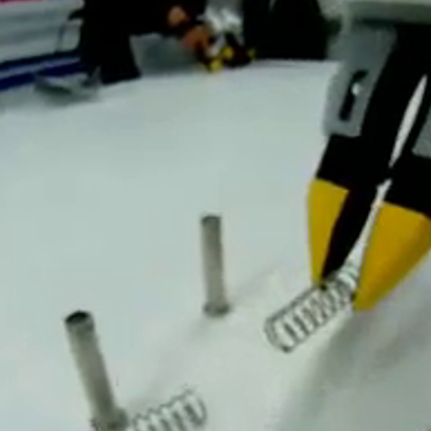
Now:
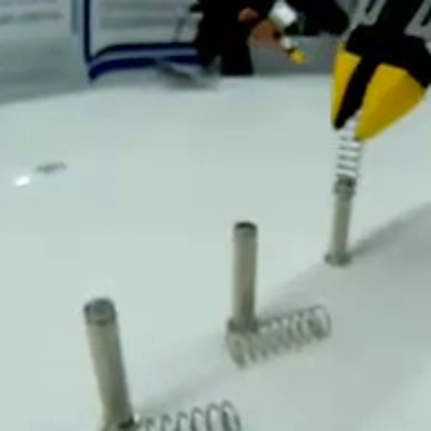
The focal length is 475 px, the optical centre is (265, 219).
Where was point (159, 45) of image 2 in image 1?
[43, 57]
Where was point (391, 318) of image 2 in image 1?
[290, 378]
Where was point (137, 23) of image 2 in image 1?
[20, 37]
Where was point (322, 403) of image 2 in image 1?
out of view
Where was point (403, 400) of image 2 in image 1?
out of view
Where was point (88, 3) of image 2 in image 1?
out of view
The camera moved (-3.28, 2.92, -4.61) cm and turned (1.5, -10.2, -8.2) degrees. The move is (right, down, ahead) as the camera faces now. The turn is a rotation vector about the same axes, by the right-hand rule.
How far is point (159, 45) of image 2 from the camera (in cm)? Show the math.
Same point in image 1: (43, 57)
Lens distortion: too large to triangulate
Estimated depth ≈ 244.5 cm
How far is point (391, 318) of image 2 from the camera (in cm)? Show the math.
Same point in image 1: (290, 378)
Lens distortion: too large to triangulate
Estimated depth ≈ 25.6 cm
